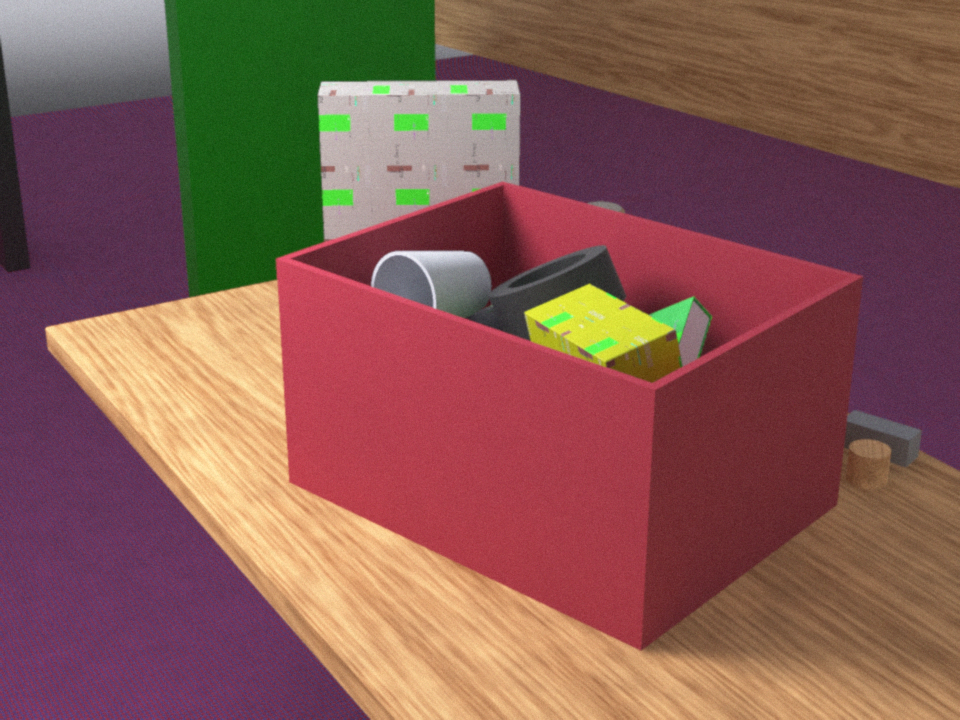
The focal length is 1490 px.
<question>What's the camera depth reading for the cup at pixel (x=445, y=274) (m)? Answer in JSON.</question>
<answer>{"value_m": 1.30}</answer>
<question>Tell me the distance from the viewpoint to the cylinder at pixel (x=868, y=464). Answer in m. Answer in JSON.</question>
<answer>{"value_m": 1.36}</answer>
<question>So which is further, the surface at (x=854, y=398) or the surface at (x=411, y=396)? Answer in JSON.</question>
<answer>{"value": "surface at (x=854, y=398)"}</answer>
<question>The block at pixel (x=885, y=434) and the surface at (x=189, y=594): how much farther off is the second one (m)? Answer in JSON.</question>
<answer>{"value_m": 1.22}</answer>
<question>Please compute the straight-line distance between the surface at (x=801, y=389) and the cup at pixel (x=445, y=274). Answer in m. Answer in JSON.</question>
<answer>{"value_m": 0.32}</answer>
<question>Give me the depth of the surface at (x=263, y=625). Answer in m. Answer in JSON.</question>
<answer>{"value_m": 2.54}</answer>
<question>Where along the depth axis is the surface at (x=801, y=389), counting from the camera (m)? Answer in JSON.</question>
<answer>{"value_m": 1.22}</answer>
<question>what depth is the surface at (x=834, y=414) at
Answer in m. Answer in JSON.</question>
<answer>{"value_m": 1.28}</answer>
